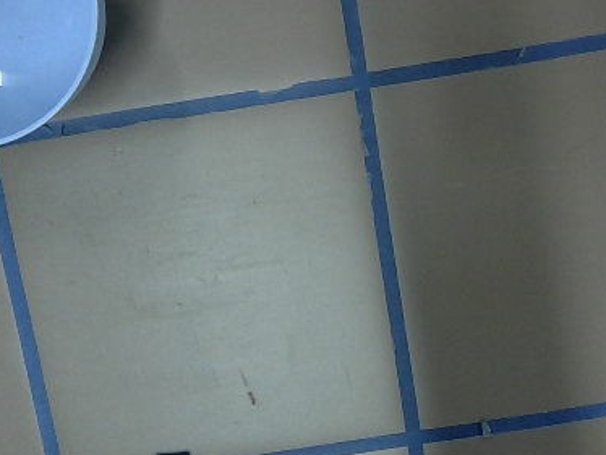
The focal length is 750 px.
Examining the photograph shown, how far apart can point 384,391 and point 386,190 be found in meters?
0.134

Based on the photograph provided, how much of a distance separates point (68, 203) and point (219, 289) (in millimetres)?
110

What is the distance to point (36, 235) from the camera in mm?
497

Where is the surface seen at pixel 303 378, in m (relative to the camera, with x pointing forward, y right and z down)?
(0.503, 0.001, 0.099)

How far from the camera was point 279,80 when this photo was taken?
46.8cm

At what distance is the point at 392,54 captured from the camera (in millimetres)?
460

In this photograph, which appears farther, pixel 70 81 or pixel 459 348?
pixel 459 348

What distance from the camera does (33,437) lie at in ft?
1.715

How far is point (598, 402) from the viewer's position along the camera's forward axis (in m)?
0.492

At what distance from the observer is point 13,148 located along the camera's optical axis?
487 millimetres

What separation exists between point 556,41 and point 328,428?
291 millimetres

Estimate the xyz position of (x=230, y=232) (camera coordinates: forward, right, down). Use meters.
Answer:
(0.488, -0.046, 0.003)

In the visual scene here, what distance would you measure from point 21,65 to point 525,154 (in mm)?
316

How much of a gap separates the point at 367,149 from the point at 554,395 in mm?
206

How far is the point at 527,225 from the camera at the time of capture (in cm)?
47.4

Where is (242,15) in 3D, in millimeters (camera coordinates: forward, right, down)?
(462, -37, -131)

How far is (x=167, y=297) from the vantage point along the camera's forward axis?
499 millimetres

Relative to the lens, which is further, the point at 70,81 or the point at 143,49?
the point at 143,49

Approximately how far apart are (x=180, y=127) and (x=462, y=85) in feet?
0.586

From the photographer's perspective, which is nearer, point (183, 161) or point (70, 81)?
point (70, 81)

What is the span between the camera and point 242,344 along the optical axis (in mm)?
501
